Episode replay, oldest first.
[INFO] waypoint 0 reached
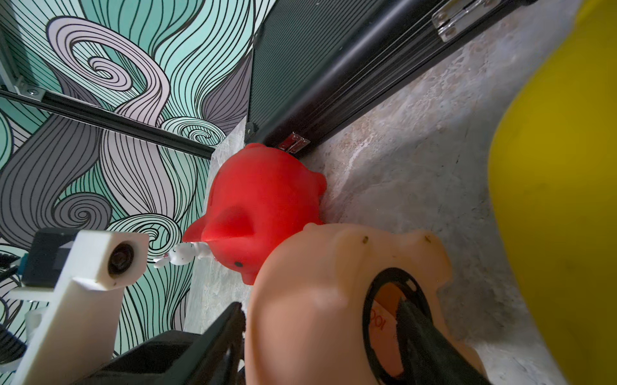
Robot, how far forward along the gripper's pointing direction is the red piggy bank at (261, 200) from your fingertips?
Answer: The along-axis distance from the fingertips to the red piggy bank at (261, 200) works out to 8.6 cm.
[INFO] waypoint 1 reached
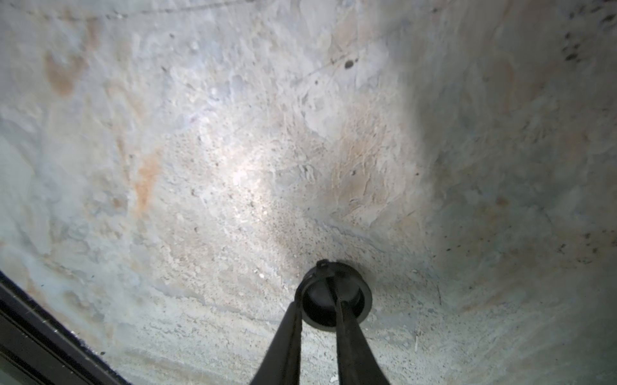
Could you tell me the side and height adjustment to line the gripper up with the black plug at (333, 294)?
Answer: In the plane at right angles to the fingers, the tool must move to align with the black plug at (333, 294) by 0.9 cm right and 0.3 cm up.
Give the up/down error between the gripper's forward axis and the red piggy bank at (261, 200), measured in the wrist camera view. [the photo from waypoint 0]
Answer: In the tool frame, the up-or-down offset from the tool line to the red piggy bank at (261, 200) is 0.5 cm up.
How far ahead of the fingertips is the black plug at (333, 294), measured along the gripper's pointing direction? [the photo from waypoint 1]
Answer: The forward offset of the black plug at (333, 294) from the gripper's fingertips along the gripper's axis is 0.7 cm.
